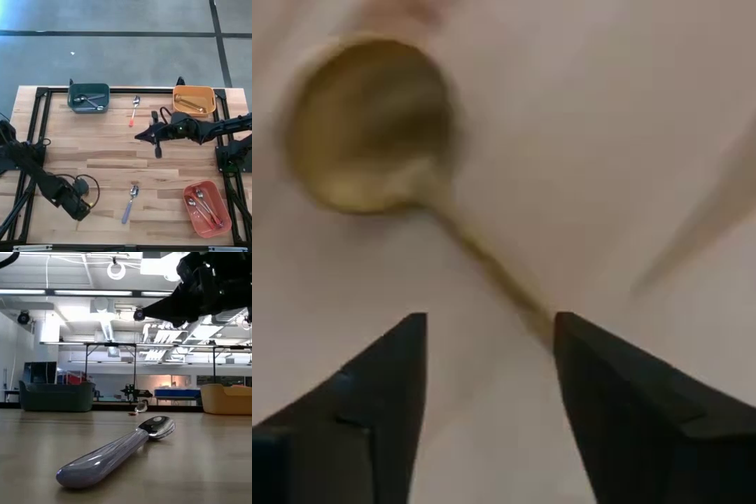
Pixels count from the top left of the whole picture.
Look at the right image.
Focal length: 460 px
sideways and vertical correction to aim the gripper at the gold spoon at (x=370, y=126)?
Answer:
1.1 in left and 1.9 in up
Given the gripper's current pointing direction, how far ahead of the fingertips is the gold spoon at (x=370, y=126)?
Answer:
About 0.4 in
